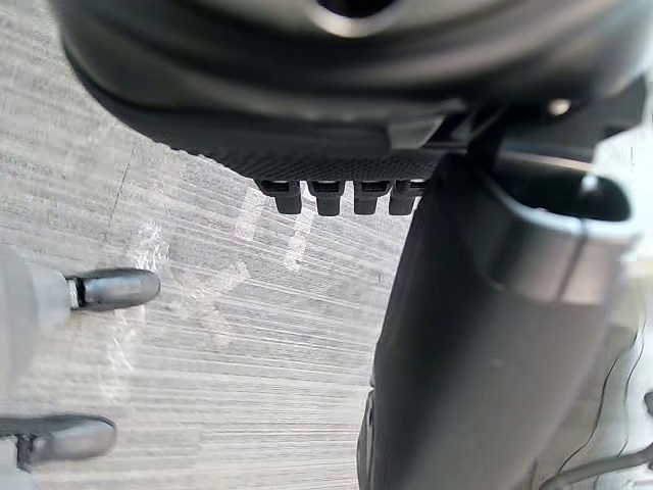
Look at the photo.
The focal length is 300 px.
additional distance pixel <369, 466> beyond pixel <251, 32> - 5.0 cm
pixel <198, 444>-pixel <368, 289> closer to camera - pixel <198, 444>
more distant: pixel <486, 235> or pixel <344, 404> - pixel <344, 404>
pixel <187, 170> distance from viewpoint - 60.4 cm
